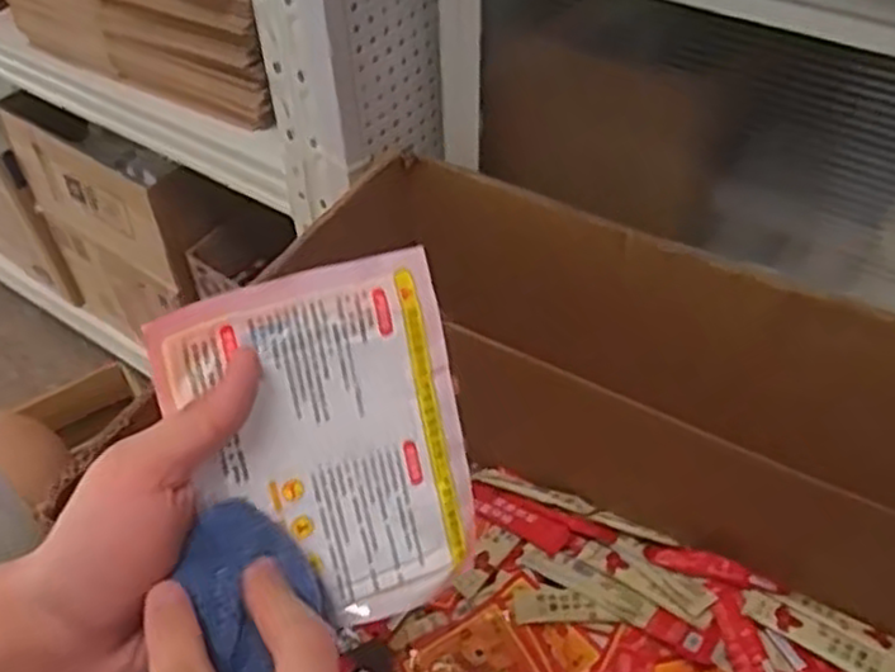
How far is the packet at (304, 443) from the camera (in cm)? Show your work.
Endpoints: (280, 278), (365, 623)
Real size ~ 14.0 cm
Apparent size = sqrt((365 - 280)**2 + (623 - 278)**2) = 355 px
Focal length ~ 870 px
Depth = focal length * real size / apparent size = 870 * 14.0 / 355 = 34.3 cm
